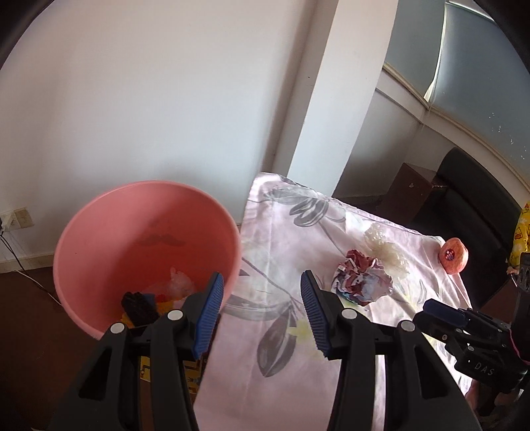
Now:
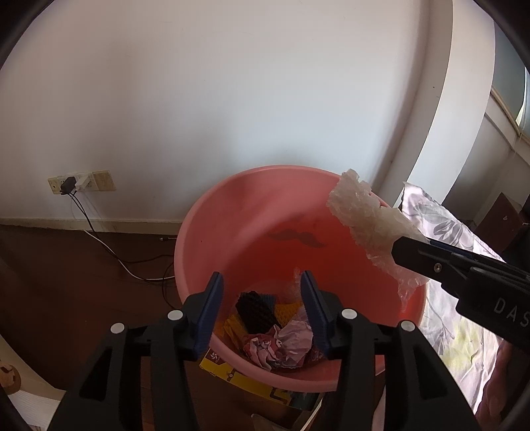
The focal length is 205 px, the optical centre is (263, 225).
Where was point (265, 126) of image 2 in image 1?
[146, 145]
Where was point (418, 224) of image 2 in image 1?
[266, 208]
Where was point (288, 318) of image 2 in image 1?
[169, 311]
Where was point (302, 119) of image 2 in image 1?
[178, 132]
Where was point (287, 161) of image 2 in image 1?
[171, 173]
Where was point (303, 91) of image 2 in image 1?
[176, 105]
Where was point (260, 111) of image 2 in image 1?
[140, 131]
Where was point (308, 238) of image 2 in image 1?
[171, 240]
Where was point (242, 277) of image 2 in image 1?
[126, 282]
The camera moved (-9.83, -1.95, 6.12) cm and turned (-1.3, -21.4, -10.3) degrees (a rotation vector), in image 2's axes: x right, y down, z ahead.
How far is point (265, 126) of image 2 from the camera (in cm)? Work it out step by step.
Same point in image 1: (146, 145)
Lens distortion: too large to triangulate
Estimated depth ≈ 51.2 cm
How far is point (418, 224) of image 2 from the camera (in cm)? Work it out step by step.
Same point in image 1: (266, 208)
Lens distortion: too large to triangulate
Estimated depth ≈ 23.4 cm
